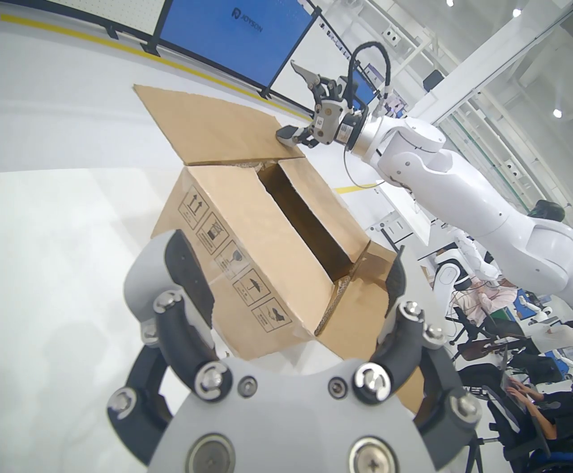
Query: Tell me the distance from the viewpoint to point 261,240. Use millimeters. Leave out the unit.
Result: 253
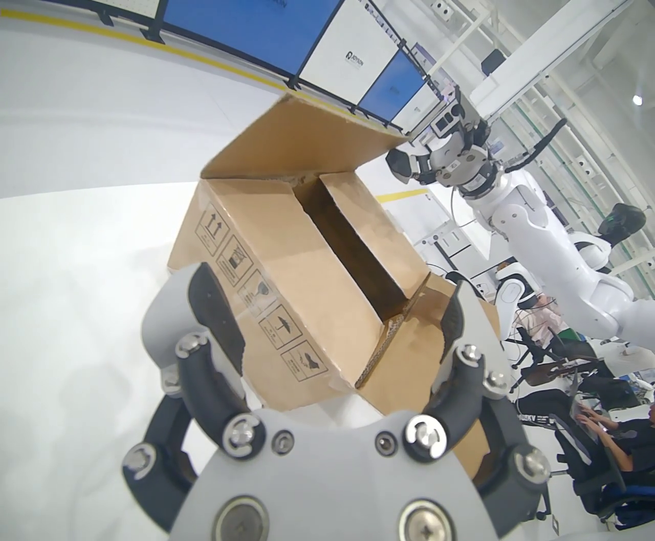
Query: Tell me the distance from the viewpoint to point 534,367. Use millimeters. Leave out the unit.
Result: 2210
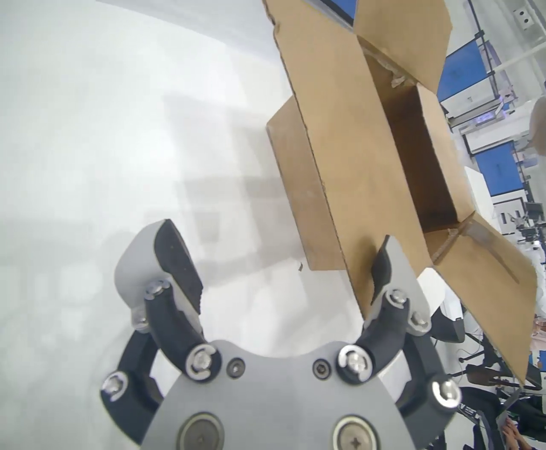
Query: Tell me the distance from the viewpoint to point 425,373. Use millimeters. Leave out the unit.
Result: 64
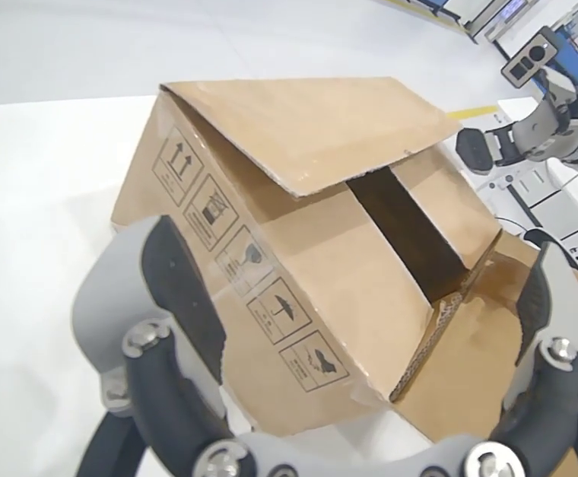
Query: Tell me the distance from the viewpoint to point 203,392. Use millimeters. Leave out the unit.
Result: 86
